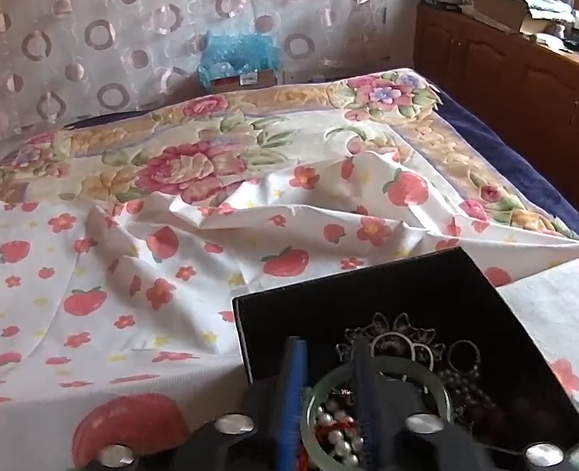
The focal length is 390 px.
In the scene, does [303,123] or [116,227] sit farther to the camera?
[303,123]

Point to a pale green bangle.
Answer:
[394,363]

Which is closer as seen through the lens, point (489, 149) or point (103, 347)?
point (103, 347)

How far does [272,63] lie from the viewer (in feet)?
5.598

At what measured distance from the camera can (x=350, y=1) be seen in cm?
166.8

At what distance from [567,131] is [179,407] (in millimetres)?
1506

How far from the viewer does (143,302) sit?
1.858 ft

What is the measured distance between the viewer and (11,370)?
381mm

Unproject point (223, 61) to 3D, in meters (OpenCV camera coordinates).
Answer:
(-0.326, -0.816, 1.699)

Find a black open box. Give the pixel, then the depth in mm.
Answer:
(362, 293), 198 mm

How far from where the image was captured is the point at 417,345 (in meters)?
0.205

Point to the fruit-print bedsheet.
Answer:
[76,328]

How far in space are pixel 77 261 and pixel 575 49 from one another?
184.2cm

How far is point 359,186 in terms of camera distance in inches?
28.82

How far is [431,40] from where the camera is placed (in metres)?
1.786

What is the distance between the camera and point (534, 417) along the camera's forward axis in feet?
0.464

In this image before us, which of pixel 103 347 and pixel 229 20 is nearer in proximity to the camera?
pixel 103 347

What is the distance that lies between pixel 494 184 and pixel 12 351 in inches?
38.88

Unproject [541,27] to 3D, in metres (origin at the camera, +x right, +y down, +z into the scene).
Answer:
(1.002, -0.875, 1.191)

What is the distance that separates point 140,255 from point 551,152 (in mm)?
1444
